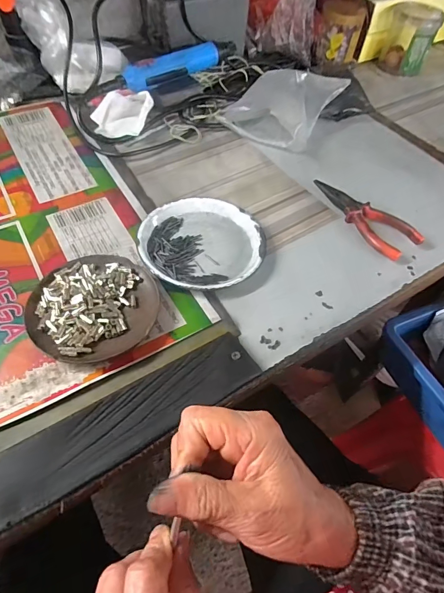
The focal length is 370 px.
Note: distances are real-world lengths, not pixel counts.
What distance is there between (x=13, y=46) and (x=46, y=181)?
9.71 inches

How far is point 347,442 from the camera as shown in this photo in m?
1.017

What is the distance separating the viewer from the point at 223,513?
0.190 m

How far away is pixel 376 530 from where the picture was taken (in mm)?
219

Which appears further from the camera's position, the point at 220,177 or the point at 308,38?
the point at 308,38

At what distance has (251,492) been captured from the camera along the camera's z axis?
0.653 ft

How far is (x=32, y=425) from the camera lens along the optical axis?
11.39 inches

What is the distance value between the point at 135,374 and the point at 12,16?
538 millimetres

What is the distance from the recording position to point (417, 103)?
0.678m

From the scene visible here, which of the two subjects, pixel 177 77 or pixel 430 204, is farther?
pixel 177 77

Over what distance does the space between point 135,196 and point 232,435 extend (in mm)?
338

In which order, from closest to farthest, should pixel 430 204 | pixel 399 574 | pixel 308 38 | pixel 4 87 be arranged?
pixel 399 574 → pixel 430 204 → pixel 4 87 → pixel 308 38

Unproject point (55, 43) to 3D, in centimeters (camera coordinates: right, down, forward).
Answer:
(-23.1, -35.1, 52.2)

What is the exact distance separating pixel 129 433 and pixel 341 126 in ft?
1.759

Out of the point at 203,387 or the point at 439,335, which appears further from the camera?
the point at 439,335

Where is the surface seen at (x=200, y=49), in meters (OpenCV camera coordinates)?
(-0.032, -0.377, 0.572)

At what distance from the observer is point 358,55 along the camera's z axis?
2.353 feet

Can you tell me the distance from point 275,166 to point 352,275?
20.1 centimetres

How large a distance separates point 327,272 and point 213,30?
0.512 m

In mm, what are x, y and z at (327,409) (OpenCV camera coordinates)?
(288, 310, 1026)

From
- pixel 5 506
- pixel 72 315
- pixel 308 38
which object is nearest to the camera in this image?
pixel 5 506

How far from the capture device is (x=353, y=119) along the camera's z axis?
23.46 inches

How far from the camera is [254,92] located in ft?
1.870
